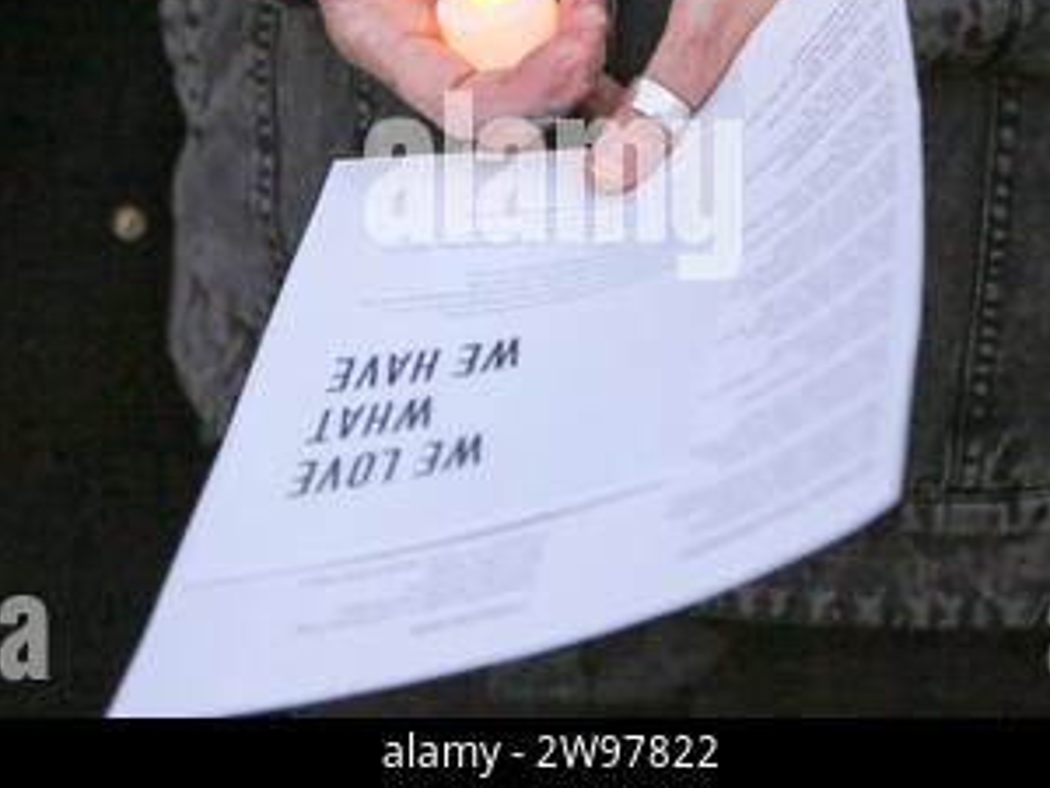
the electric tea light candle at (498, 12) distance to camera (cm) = 108.6
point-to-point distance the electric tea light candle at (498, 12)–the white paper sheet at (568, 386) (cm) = 17.5
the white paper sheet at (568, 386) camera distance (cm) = 95.7
